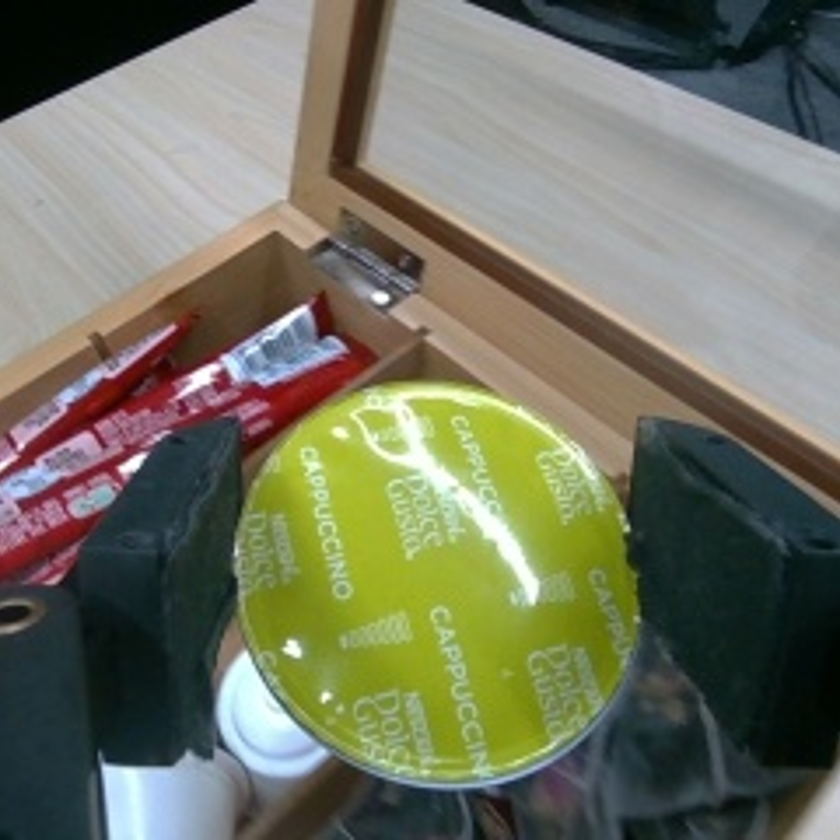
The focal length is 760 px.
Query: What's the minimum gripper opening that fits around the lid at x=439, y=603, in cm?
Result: 4.5 cm
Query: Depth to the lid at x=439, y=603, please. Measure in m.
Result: 0.083 m
